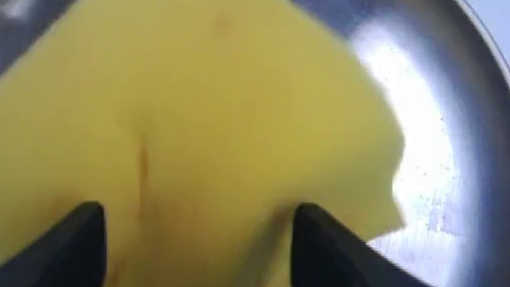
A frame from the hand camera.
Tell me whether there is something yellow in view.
Yes, a large yellow sheet of material is in view.
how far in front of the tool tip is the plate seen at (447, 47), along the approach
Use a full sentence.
Counting only the direction the gripper points, the plate seen at (447, 47) is ahead of the jaw tips by 0.090 m.
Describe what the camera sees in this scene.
A blurry yellow sheet of soft-looking material, possibly a cloth, fills much of the view. It lies over a shiny, silvery metal surface with a curved rim, like a plate or pan. Two dark gripper fingers show at the bottom edge.
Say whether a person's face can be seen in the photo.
No, there is no face in the photo.
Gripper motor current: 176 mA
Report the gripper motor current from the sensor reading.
The gripper motor current is 176 mA.
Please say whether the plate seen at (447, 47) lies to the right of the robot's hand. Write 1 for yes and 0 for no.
1
